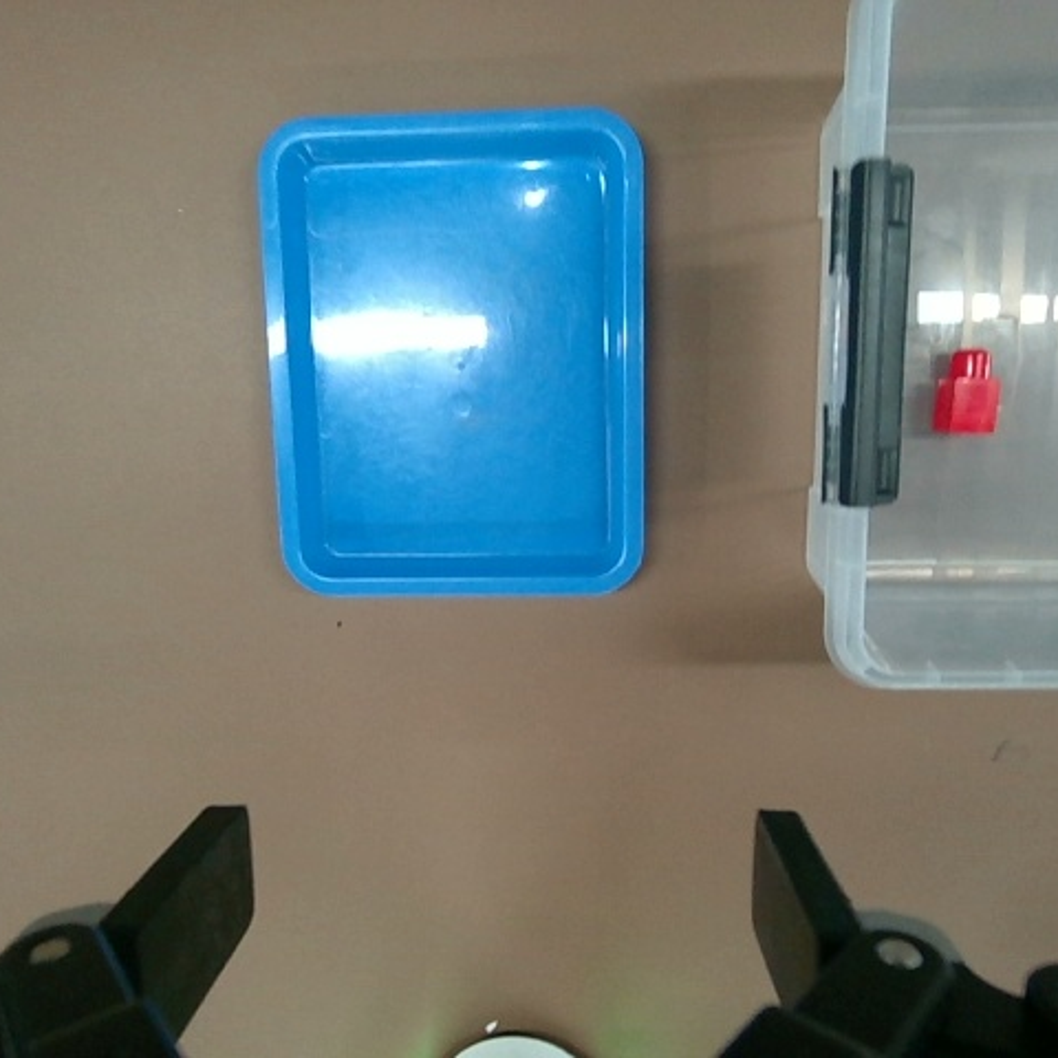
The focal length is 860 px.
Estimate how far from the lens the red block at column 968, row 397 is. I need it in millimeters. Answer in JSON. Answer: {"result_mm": 578}
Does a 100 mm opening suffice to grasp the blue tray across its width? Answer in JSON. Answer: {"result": false}
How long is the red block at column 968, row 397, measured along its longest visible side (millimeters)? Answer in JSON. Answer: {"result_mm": 57}
